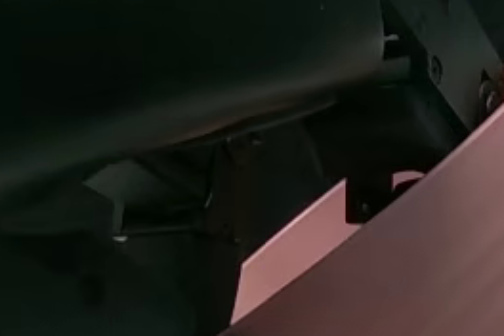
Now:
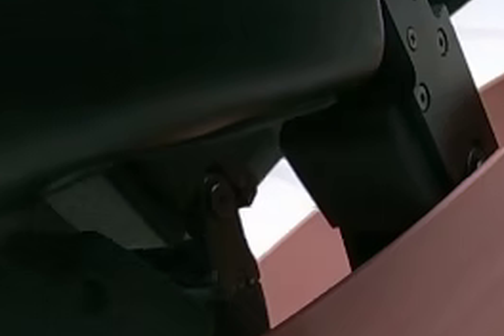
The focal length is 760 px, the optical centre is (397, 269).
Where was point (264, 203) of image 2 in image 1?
hidden
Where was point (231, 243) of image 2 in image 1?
moved
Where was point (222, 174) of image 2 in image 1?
moved
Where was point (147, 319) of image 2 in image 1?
on the gripper
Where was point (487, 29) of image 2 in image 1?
out of view
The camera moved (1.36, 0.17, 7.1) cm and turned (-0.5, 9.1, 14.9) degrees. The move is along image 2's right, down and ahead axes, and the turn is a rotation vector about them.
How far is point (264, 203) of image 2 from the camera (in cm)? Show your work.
Match in image 1: hidden, so can't triangulate
Depth by eye: about 51.6 cm
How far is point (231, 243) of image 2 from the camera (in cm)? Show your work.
Match in image 1: it moved, so can't triangulate
Depth by eye: about 13.7 cm
